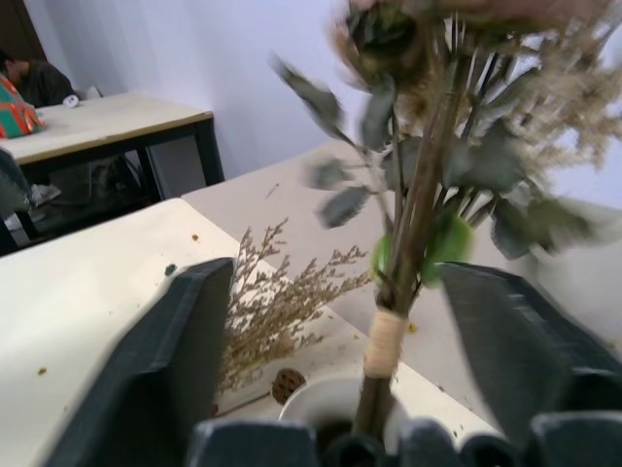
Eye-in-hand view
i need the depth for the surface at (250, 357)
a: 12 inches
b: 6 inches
a
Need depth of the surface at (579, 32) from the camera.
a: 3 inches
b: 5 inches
b
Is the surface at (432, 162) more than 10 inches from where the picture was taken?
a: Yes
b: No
b
